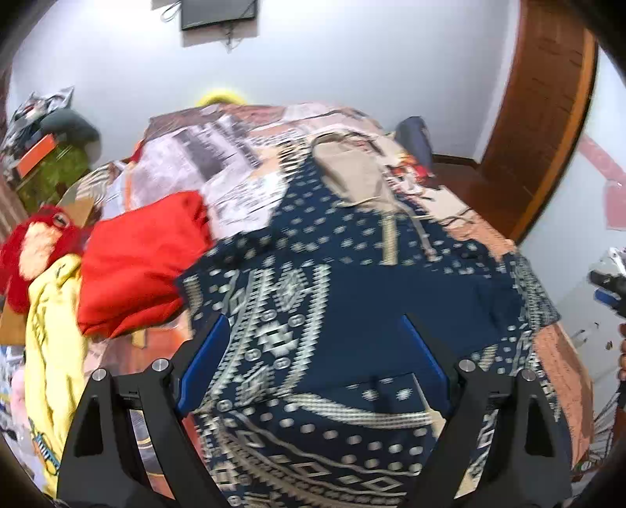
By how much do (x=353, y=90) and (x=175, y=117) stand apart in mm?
1140

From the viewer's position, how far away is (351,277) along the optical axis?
0.889 ft

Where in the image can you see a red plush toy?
(35, 242)

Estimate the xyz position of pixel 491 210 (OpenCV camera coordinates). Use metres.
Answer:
(1.310, -0.310, 1.404)

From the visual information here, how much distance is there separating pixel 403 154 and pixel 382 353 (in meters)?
0.547

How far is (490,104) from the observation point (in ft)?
4.401

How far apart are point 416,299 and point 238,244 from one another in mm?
222

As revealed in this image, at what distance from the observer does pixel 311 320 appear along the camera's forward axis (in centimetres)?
24.0

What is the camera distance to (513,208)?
1391 millimetres

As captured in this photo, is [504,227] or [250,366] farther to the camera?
[504,227]

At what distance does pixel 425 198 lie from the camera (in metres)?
0.486

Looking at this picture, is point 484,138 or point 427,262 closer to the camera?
point 427,262

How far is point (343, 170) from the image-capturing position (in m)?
0.351

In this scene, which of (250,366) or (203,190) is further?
(203,190)

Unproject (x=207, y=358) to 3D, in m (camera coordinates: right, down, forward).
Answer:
(-0.042, 0.042, 0.081)

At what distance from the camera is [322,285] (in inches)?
10.28

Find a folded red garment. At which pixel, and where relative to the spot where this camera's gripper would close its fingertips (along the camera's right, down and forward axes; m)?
(137,266), offset (-0.236, -0.016, 0.126)

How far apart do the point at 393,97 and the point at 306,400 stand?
1675 mm

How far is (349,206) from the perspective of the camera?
32.3 centimetres

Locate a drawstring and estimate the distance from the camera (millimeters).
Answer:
(419, 229), 321 millimeters
